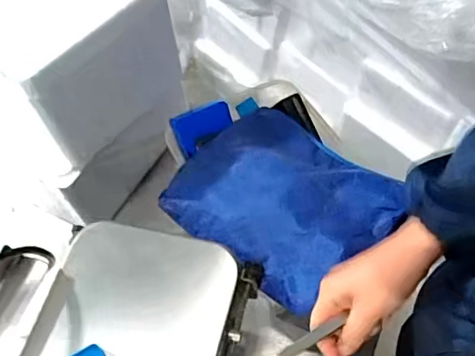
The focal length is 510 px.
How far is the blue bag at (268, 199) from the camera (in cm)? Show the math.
Edges: (208, 140), (355, 255)
True span ≈ 19.2 cm
Apparent span = √((355 - 208)² + (255 - 140)²) = 187 px
Distance = focal length × true span / apparent span = 510 × 19.2 / 187 = 52.4 cm
